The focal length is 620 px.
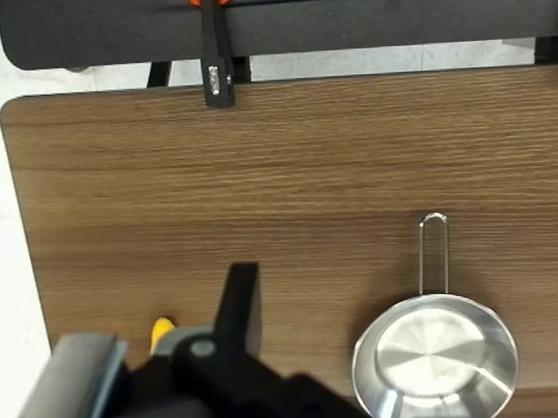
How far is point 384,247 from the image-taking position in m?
0.499

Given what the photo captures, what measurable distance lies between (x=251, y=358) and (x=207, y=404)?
11 millimetres

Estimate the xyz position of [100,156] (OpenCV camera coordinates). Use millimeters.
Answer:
(-136, -40, 492)

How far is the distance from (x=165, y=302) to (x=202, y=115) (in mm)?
165

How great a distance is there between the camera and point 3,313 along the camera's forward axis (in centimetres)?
137.0

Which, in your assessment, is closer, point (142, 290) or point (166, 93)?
point (166, 93)

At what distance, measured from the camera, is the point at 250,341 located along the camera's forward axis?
13.1cm

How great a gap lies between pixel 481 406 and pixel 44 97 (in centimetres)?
43.6

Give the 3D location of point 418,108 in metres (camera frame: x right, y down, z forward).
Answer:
(0.103, -0.075, 0.456)

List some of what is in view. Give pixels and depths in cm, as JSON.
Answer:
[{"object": "pan", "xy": [434, 350], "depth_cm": 52.5}]

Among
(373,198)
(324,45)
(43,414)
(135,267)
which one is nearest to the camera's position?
(43,414)

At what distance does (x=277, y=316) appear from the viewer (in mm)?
530

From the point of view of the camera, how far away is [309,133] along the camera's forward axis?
47.1 cm

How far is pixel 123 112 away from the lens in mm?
478

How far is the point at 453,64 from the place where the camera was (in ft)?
3.116

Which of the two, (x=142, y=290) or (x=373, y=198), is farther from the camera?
(x=142, y=290)

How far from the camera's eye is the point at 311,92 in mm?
459

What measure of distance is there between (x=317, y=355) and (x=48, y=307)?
0.760 ft
